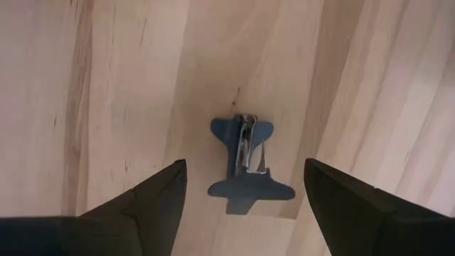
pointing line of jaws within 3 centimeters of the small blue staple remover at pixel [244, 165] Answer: Yes.
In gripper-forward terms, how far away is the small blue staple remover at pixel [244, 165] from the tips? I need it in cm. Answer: 2.4
